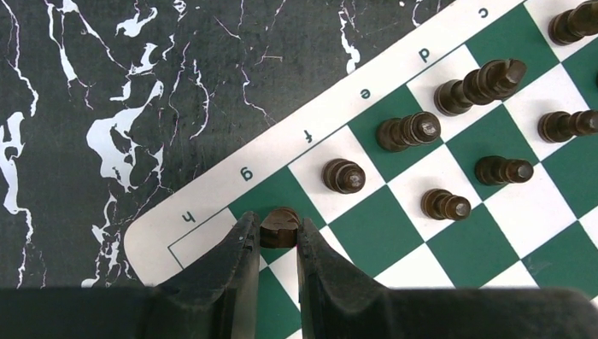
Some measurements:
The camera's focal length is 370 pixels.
How far back from the lens is the spot at [524, 178], in cm?
The camera sees the spot at [524, 178] at a depth of 16.9 centimeters.
From this vantage point, how far off is the spot at [40, 160], in cm?
The distance between the lens and the spot at [40, 160] is 18.3 centimeters.
Please tell me the depth of the spot at [376, 43] as seen from the camera. Use cm.
The range from the camera to the spot at [376, 43] is 19.3 centimeters.
Estimate depth: the spot at [225, 193]. Use cm.
The spot at [225, 193] sits 18.7 centimeters from the camera.
